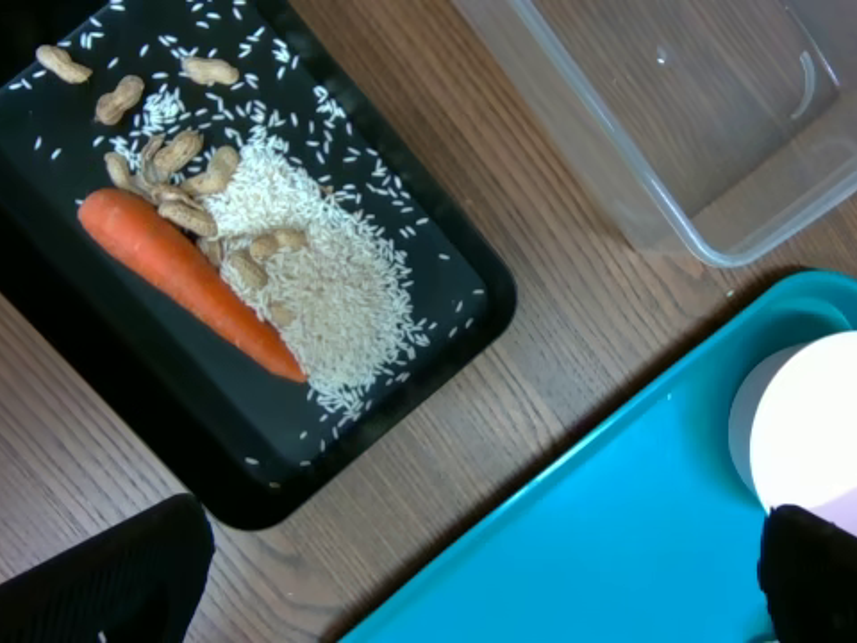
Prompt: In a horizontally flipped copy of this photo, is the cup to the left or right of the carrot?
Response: left

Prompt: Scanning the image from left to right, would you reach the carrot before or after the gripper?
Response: before

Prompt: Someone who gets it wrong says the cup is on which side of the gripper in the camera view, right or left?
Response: left

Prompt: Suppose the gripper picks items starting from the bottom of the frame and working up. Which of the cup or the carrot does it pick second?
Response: the carrot

